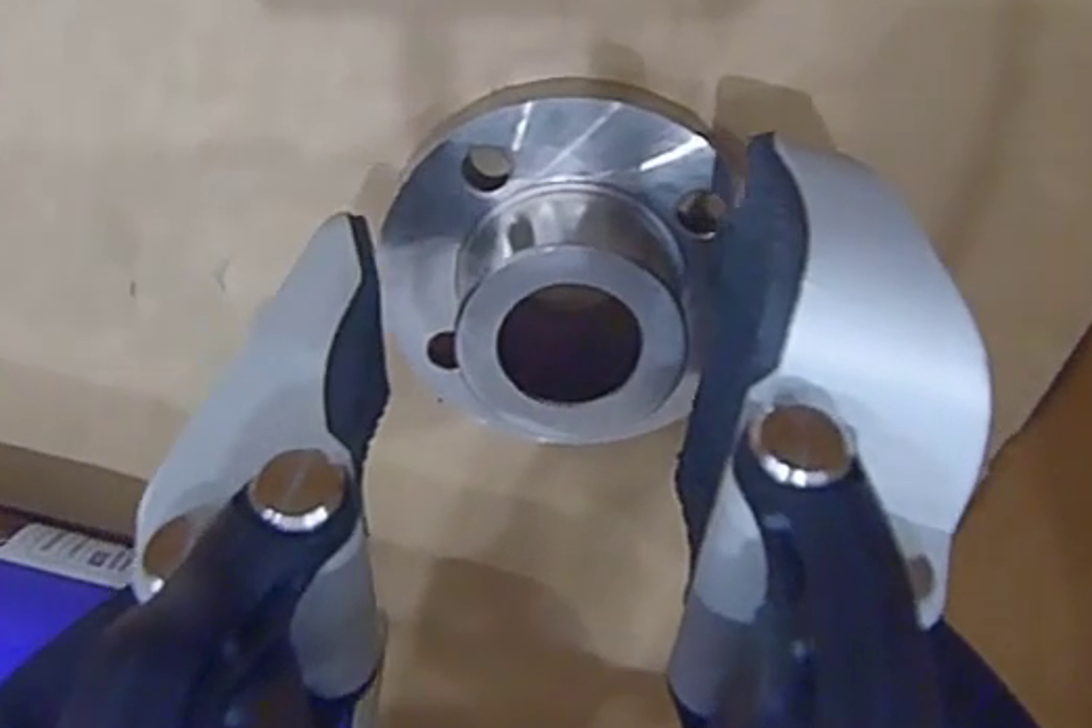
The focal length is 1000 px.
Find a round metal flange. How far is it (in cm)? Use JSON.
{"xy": [549, 231], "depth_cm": 12.9}
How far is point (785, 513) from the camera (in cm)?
8.0
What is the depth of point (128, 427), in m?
0.168
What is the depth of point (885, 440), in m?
0.085
